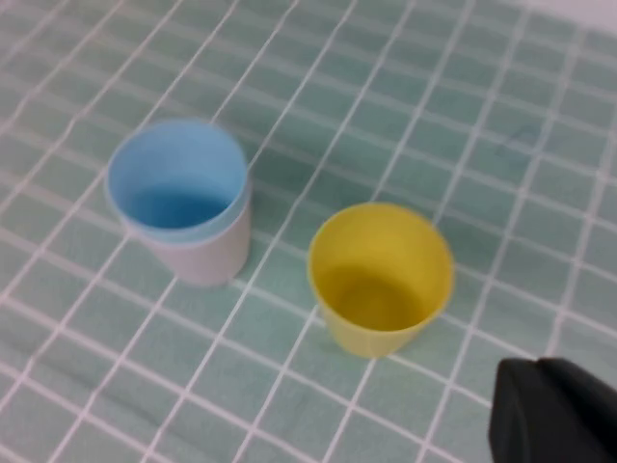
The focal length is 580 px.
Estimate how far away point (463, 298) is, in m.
0.395
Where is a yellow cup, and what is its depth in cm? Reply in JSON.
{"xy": [381, 278], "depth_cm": 37.9}
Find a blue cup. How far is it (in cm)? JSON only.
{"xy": [178, 188], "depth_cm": 35.4}
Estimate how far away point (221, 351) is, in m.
0.374
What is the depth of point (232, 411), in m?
0.357
